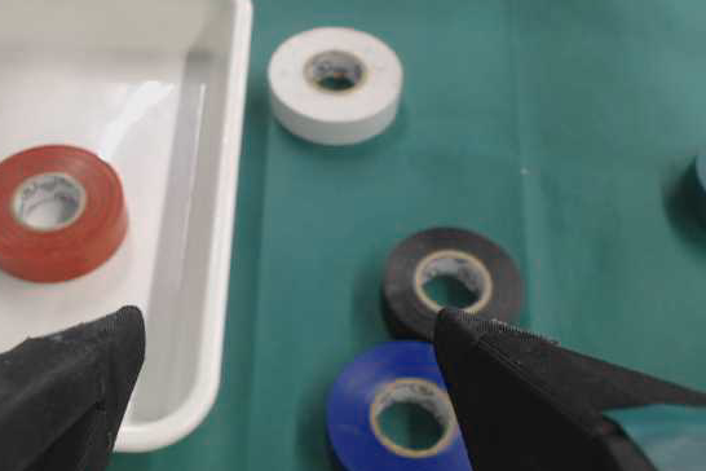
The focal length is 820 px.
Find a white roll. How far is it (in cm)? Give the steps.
Pixel: (336, 79)
Endpoints: (270, 86), (401, 86)
Span in pixels = 401 - 270 = 131 px
True span ≈ 7.4 cm
Distance = focal length * true span / span in pixels = 820 * 7.4 / 131 = 46.3 cm
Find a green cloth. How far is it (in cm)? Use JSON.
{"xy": [546, 135], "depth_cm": 47.0}
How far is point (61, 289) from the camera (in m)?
0.41
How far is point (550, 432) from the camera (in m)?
0.11
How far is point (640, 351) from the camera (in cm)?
39.6
